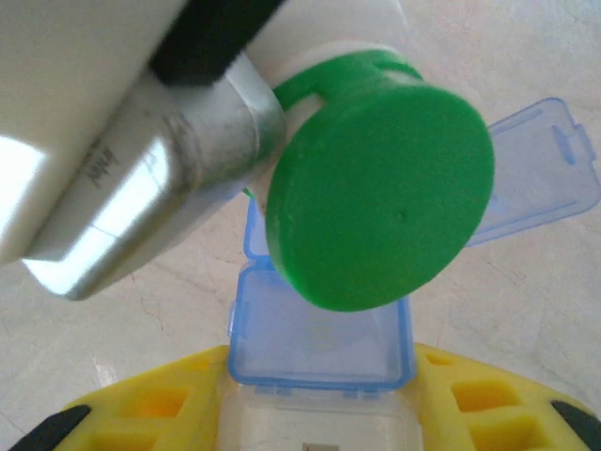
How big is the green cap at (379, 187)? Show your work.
Actual size ≈ 4.2 cm
Edges: (371, 307), (390, 53)
Size in the image = √((390 - 371)² + (307 - 53)²) = 255 px
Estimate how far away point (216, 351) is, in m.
0.083
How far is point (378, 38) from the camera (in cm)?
6.2
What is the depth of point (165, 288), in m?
0.291
